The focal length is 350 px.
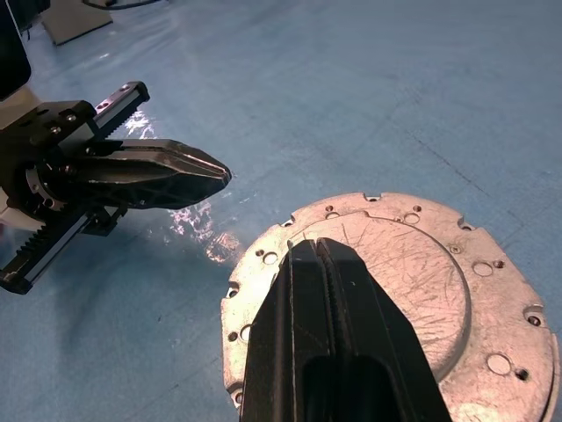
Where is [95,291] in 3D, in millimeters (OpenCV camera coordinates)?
(-98, 43, 188)

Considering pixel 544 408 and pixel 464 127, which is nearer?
pixel 544 408

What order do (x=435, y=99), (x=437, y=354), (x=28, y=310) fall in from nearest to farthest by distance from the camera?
(x=437, y=354) < (x=28, y=310) < (x=435, y=99)

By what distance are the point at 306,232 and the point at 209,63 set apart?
30.8cm

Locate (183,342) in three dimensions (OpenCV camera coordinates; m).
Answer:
(-0.040, 0.057, 0.152)

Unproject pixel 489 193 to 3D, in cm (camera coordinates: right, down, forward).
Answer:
(10.7, -1.0, 17.2)

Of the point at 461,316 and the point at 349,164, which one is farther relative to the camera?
the point at 349,164

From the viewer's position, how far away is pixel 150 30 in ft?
1.622

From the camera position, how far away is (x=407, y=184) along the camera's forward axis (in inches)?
7.38

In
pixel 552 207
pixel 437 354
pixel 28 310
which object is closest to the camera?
pixel 437 354

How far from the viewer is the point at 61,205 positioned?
155 millimetres

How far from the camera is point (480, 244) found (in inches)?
4.15

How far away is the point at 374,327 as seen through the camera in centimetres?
6.4

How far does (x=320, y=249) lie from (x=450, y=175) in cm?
13.0

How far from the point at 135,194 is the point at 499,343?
0.138 meters

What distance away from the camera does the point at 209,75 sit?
347 mm

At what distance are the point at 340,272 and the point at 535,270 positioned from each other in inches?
4.41

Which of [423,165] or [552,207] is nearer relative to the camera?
[552,207]

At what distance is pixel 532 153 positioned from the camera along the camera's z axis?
185mm

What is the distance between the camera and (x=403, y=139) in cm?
21.3

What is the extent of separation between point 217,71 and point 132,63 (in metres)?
0.143

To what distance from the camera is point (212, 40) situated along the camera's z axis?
412 mm

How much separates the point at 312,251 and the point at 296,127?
0.173 m
